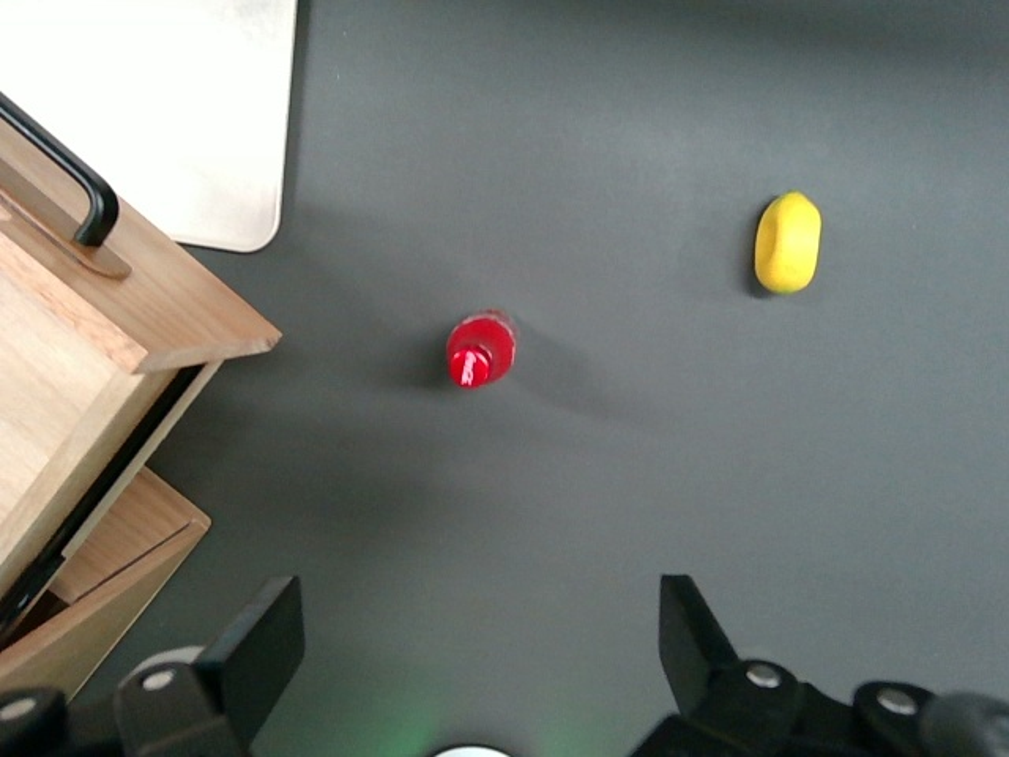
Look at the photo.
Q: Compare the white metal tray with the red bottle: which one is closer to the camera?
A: red bottle
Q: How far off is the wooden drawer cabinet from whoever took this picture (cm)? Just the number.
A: 27.4
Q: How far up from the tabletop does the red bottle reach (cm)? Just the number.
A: 19.0
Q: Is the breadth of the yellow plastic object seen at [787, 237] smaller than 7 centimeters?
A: Yep.
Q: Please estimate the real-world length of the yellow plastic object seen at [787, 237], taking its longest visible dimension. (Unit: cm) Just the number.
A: 8.4
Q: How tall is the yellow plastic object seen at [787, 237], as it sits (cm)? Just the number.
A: 5.1
